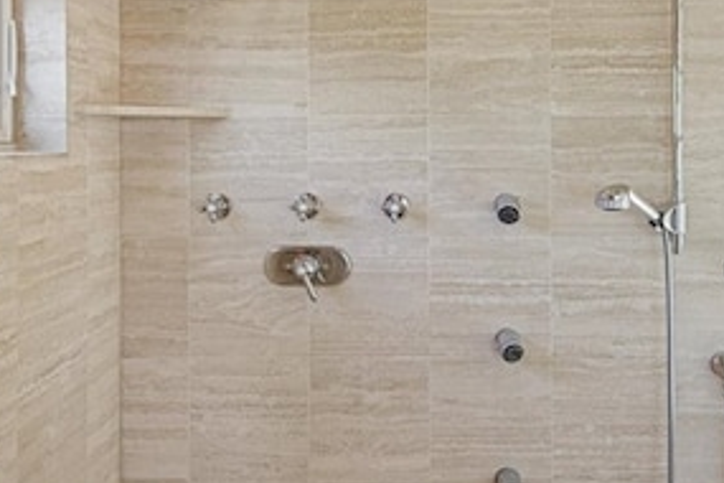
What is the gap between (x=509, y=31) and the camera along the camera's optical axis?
237 centimetres

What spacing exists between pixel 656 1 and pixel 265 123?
1.00 meters

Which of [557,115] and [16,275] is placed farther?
[557,115]

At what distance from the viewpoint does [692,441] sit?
2.32m

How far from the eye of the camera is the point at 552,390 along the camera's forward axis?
92.6 inches

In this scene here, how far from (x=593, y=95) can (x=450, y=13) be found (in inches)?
15.7

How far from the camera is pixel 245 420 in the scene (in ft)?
8.00

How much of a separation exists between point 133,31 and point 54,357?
877 mm

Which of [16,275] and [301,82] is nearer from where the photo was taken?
[16,275]

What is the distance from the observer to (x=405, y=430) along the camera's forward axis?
2.39 metres

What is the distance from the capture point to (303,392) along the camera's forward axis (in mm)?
2424

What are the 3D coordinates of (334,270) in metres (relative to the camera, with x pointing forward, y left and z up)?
(2.40, 0.07, -0.07)

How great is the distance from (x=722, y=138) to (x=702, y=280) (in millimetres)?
346

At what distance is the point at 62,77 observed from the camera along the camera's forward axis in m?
2.18

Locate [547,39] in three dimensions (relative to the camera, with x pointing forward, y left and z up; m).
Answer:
(2.36, -0.45, 0.49)

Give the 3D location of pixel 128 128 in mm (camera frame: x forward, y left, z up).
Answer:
(2470, 581, 280)

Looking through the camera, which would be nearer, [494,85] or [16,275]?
[16,275]

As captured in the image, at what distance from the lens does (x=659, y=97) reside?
2329mm

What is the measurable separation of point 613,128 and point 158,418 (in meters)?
1.34

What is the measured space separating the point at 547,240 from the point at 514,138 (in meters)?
0.26

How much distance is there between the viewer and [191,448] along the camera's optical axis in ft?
8.04
